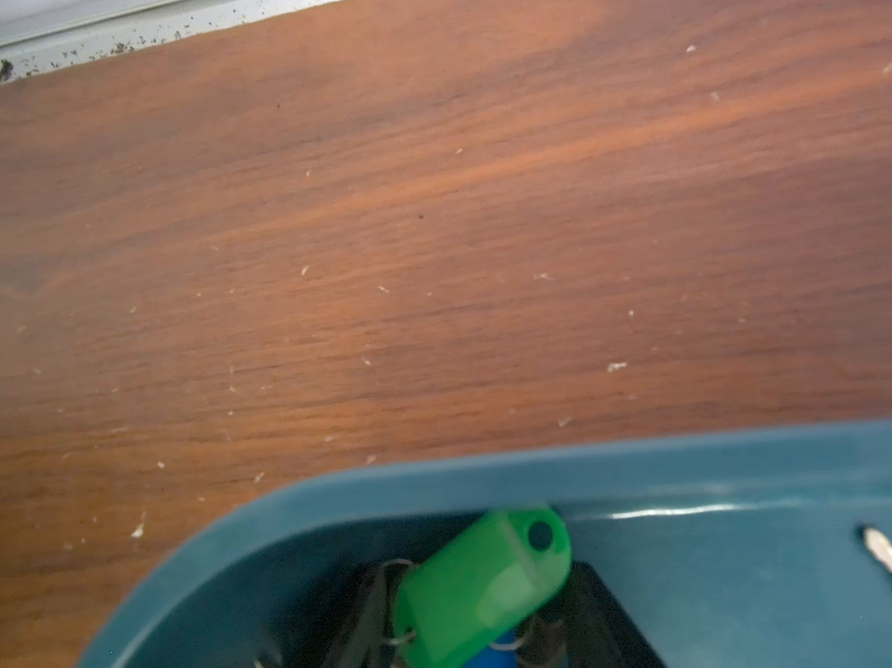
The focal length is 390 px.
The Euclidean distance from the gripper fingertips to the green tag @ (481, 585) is 0.014 meters.
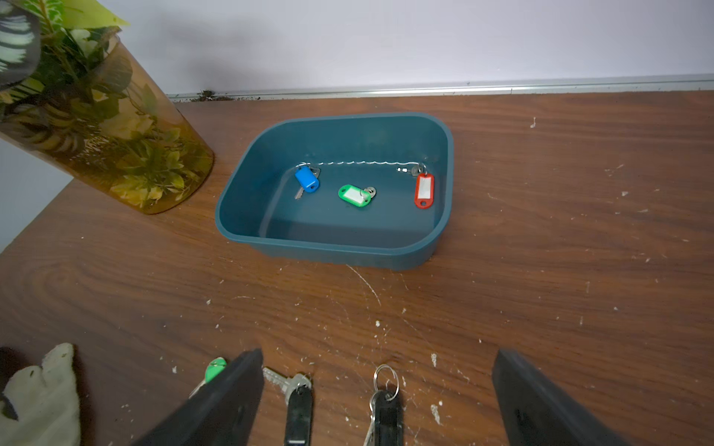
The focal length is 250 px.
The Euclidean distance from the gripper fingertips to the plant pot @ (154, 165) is 0.427 meters.
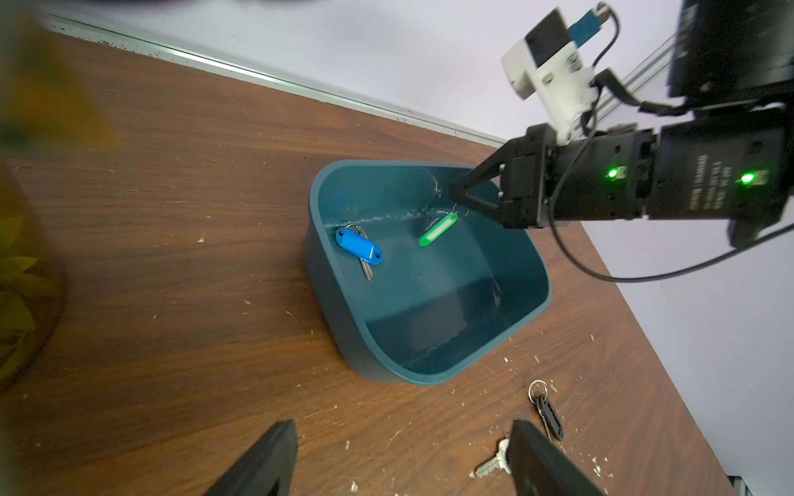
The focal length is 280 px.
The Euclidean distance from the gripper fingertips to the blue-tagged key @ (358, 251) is 0.180 meters.
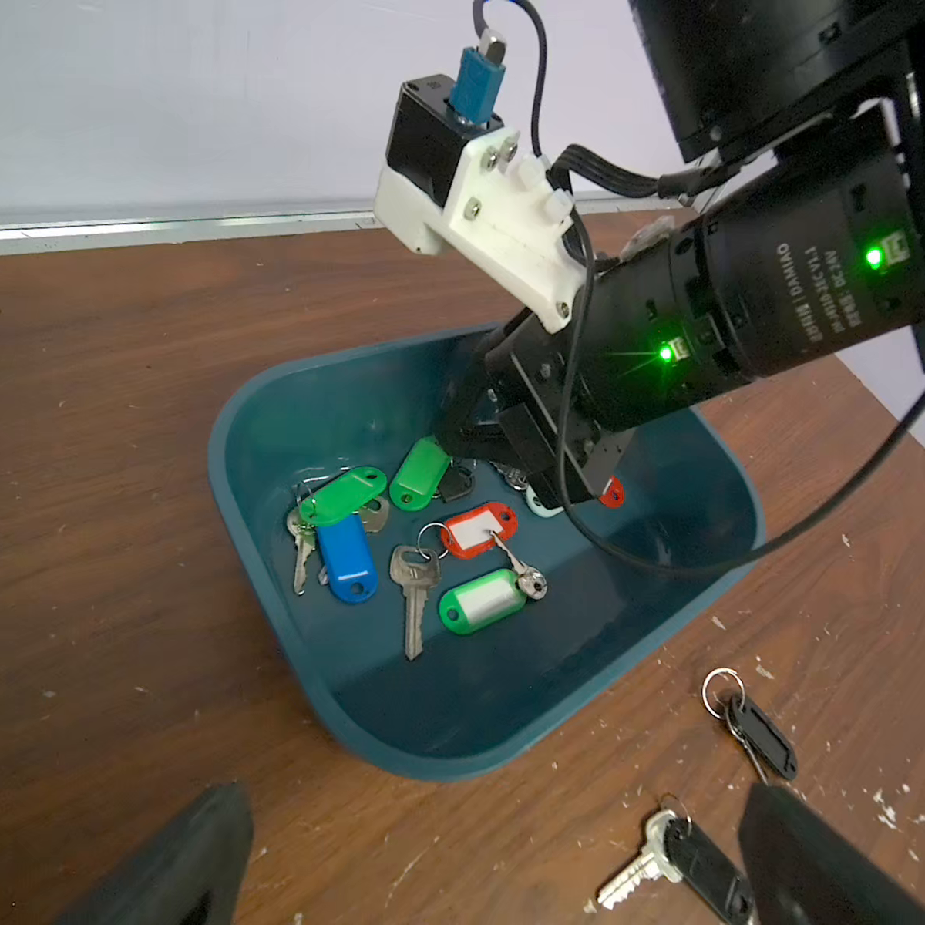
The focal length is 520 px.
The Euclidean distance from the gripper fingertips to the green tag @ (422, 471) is 0.198 meters.
